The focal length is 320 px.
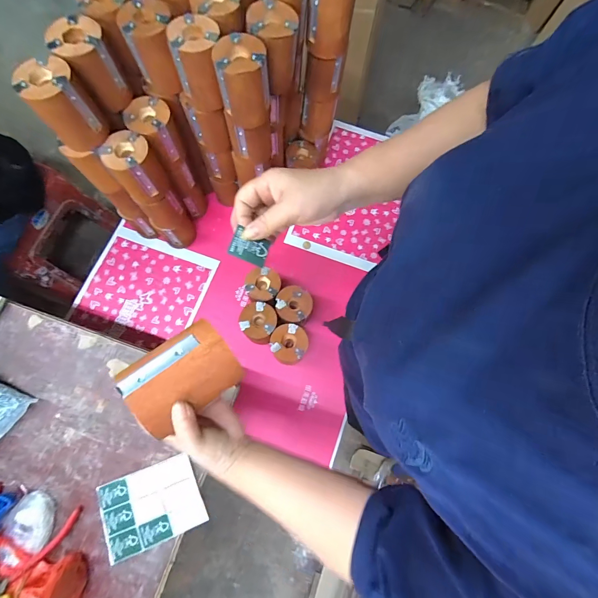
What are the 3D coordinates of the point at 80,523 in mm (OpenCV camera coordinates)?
(-314, 323, 458)

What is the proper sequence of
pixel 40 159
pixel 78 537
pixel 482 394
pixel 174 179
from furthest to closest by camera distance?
pixel 40 159 > pixel 174 179 > pixel 78 537 > pixel 482 394

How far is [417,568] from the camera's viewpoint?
218 mm

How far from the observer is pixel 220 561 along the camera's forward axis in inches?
40.88

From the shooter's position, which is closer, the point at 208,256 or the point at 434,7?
the point at 208,256

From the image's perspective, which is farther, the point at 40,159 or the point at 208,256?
the point at 40,159

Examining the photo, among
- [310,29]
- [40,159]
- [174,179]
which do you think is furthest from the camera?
[40,159]

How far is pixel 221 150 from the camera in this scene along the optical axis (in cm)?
64.8

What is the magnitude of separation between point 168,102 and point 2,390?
541 millimetres

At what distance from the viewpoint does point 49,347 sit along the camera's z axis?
51.5cm

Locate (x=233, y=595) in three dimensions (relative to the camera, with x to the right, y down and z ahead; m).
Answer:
(-0.206, 0.932, 1.001)

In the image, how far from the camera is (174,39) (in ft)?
1.526

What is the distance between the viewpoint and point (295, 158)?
78.2cm

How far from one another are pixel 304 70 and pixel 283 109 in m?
0.104

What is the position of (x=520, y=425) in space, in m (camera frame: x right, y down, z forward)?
(0.100, 0.057, 0.143)

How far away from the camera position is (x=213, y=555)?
104.3 cm

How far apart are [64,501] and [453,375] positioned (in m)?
0.575

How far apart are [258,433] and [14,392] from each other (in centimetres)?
42.6

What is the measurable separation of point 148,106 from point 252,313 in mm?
420

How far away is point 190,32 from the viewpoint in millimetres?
475

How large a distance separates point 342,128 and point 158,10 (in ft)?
1.838

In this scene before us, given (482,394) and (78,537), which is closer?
(482,394)

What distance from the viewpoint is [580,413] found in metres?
0.124
